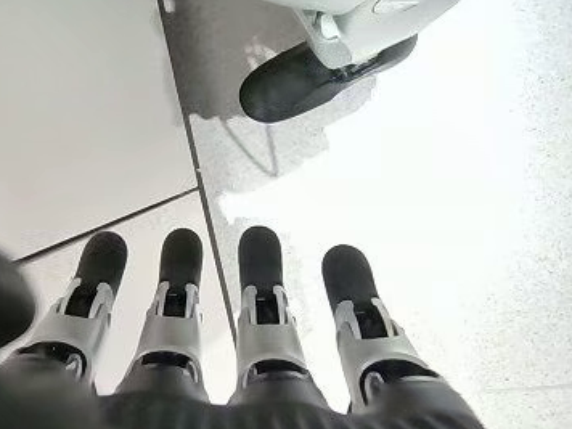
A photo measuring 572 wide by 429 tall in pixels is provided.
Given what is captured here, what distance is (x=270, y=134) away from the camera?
1.931ft

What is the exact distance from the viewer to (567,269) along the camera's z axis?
0.546m

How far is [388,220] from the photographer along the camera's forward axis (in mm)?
578

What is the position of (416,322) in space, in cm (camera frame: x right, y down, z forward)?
(14.9, 12.6, 58.8)

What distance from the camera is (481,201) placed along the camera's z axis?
0.555m

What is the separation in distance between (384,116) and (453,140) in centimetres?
7.4

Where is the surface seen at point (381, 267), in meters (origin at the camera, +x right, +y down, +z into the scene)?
(0.109, 0.063, 0.587)

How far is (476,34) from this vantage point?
530 mm

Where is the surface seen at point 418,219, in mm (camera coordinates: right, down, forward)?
(142, 7, 571)

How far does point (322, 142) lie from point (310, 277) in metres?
0.164

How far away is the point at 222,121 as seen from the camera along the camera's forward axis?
59.6 cm

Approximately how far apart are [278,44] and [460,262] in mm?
313

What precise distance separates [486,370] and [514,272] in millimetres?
116

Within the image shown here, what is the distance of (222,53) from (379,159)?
21.8 centimetres

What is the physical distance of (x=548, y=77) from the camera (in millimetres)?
524

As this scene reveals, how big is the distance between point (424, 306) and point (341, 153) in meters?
0.200

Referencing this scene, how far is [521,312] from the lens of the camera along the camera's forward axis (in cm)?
56.2

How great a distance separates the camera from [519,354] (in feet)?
1.864
